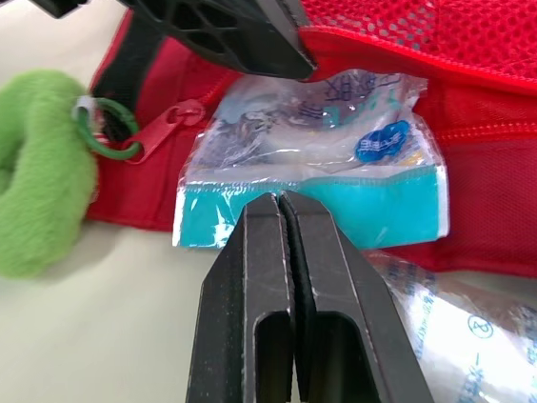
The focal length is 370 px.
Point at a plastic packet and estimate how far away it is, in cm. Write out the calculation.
Position in the image: (342, 141)
Opposite edges: (190, 158), (440, 159)
Span in the image = sqrt((440 - 190)^2 + (159 - 158)^2) = 250 px
Real span: about 7.0 cm
Depth = focal length * real span / span in the image = 370 * 7.0 / 250 = 10.4 cm
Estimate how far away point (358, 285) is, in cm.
6.1
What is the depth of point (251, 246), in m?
0.07
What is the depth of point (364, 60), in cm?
11.0
